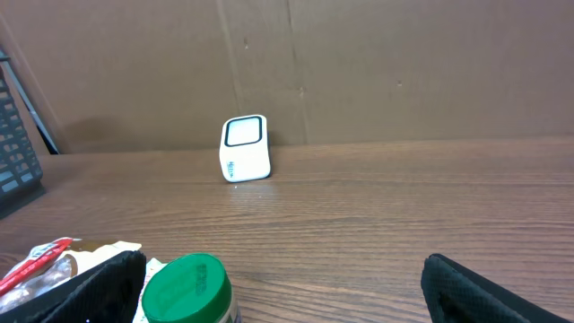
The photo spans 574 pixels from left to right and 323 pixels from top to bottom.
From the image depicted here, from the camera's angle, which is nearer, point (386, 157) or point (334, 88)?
point (386, 157)

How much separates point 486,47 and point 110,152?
94.9cm

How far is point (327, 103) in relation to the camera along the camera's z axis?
60.4 centimetres

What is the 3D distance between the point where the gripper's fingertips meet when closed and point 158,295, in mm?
174

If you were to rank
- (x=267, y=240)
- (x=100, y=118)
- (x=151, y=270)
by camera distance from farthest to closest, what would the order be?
1. (x=100, y=118)
2. (x=267, y=240)
3. (x=151, y=270)

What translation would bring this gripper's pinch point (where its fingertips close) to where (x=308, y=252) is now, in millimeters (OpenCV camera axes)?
(29, 78, 260)

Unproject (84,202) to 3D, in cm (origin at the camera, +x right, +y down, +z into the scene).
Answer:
(-39.4, 8.3, 56.9)

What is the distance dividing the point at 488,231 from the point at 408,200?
0.331 ft

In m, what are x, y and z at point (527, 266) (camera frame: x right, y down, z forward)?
(0.243, 0.107, 0.287)

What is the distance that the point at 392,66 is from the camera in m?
0.54

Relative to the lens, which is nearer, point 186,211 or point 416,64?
point 186,211

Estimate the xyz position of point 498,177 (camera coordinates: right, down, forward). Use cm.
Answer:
(31.8, 2.6, 42.9)

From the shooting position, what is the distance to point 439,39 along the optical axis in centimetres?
49.6

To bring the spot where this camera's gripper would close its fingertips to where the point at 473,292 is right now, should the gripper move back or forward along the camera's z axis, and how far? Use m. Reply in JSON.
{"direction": "back", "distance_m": 0.025}

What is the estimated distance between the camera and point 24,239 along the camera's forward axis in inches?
19.04

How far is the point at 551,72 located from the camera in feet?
1.55

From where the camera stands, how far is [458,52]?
0.50 m

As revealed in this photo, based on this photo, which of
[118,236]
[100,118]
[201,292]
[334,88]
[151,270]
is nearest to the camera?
[201,292]

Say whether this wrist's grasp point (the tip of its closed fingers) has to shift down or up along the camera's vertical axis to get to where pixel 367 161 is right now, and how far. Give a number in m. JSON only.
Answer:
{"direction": "up", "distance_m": 0.031}

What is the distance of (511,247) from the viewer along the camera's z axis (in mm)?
312

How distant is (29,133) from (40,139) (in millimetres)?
40

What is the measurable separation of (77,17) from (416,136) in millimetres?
817

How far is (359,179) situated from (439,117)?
0.22m

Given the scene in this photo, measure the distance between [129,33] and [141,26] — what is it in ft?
0.13

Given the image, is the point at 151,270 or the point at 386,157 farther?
the point at 386,157

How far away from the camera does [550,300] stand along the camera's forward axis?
0.26m

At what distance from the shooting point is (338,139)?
25.01 inches
